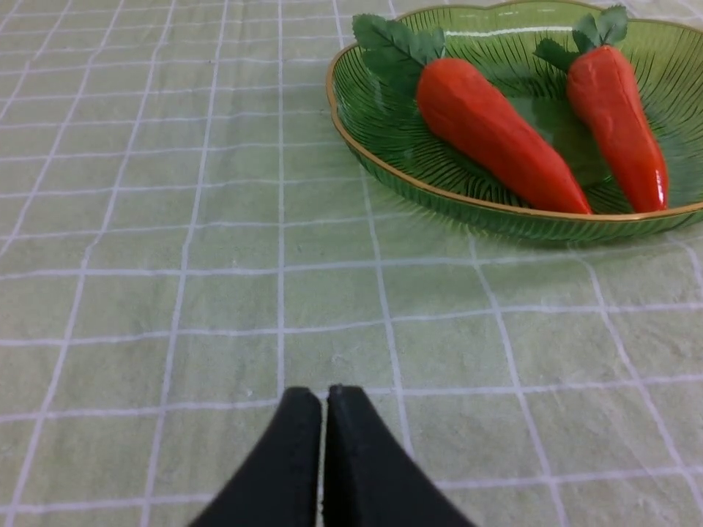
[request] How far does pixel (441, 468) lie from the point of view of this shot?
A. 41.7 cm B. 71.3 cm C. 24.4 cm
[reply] C
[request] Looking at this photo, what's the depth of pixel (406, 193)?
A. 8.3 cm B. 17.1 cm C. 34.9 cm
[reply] C
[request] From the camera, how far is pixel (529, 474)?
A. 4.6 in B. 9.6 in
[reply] B
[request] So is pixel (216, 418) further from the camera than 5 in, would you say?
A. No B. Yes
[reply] B
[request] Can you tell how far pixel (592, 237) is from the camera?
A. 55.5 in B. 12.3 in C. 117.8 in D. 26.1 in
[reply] B
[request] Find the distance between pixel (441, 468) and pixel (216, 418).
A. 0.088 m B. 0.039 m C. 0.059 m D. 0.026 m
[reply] A
